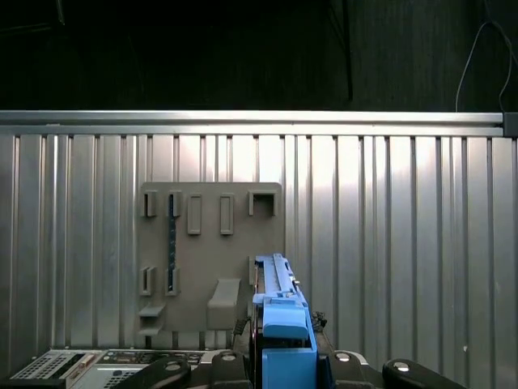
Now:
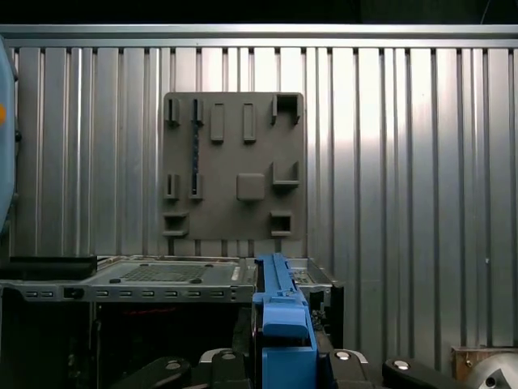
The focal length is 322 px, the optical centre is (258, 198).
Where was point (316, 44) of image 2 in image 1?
[294, 132]
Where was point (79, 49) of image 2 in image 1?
[55, 136]
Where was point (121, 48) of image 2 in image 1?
[97, 134]
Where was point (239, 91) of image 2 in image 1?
[216, 180]
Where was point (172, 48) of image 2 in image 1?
[149, 135]
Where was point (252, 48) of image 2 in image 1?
[231, 135]
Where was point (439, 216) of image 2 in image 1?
[417, 306]
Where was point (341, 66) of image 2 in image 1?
[320, 153]
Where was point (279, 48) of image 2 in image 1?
[258, 135]
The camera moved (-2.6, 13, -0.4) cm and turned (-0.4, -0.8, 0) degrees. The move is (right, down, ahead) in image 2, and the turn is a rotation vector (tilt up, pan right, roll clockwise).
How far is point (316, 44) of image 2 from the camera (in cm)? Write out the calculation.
Same point in image 1: (294, 132)
Lens distortion: small
With the camera's turn undone = (294, 132) rotated by (0.4, 0.8, 0) degrees = (299, 130)
Disparity in y = 130 - 44 = 86 px
Pixels from centre = 130 - 198 = -68 px
Depth = (focal length · move down - pixels from centre · move ahead) / disparity = (322 · 13 - (-68) · (-0.4)) / 86 = (4186 - 27.2) / 86 = 4158.8 / 86 = 48.4 cm
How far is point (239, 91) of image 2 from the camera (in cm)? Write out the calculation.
Same point in image 1: (216, 180)
Lens distortion: small
With the camera's turn undone = (216, 180) rotated by (0.4, 0.8, 0) degrees = (221, 178)
Disparity in y = 178 - 91 = 87 px
Pixels from centre = 178 - 198 = -20 px
Depth = (focal length · move down - pixels from centre · move ahead) / disparity = (322 · 13 - (-20) · (-0.4)) / 87 = (4186 - 8) / 87 = 4178 / 87 = 48.0 cm
